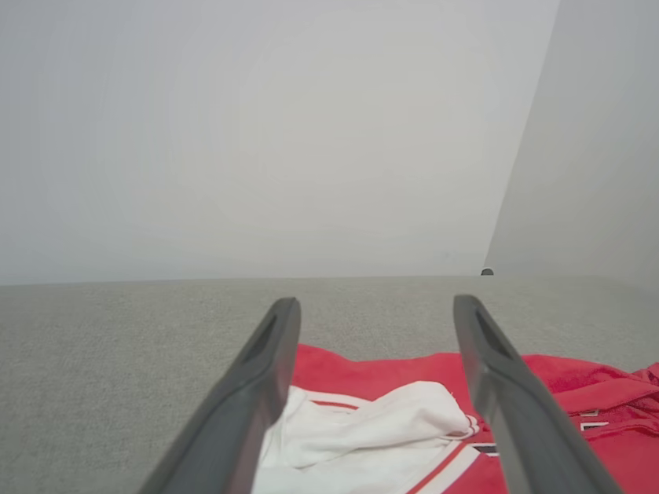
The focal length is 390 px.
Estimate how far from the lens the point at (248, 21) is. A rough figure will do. Roughly 56 cm.
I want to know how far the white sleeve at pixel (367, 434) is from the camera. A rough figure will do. Roughly 24 cm.
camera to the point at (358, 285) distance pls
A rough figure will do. Roughly 50 cm.
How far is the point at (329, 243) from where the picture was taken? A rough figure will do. Roughly 73 cm.
